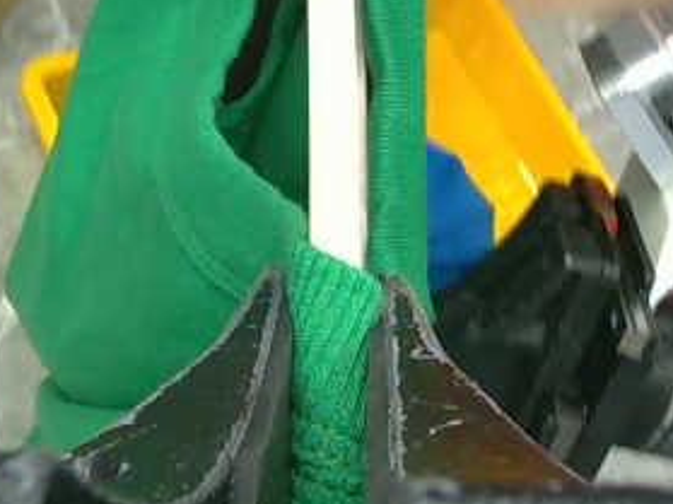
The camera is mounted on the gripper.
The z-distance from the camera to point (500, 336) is 29 centimeters.
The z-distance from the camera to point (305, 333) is 12 centimeters.
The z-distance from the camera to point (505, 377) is 31 centimeters.
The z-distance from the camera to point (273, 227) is 15 centimeters.
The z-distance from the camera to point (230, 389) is 10 centimeters.
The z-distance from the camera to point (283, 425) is 9 centimeters.
